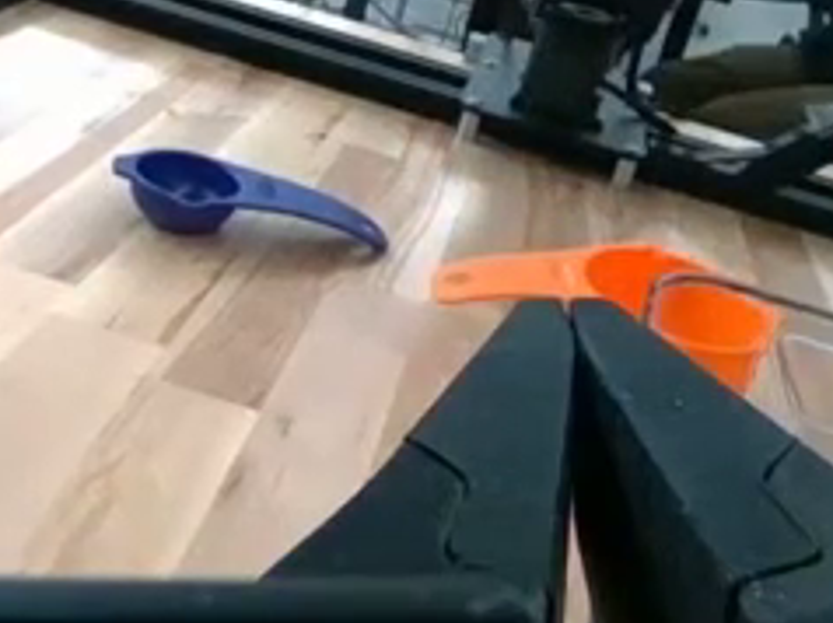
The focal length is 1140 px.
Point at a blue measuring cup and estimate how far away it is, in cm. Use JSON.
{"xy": [197, 187], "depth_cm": 54.2}
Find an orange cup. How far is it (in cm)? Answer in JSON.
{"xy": [719, 323], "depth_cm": 47.7}
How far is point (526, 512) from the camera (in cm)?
6.5
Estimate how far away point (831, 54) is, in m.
2.11
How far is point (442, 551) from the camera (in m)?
0.06
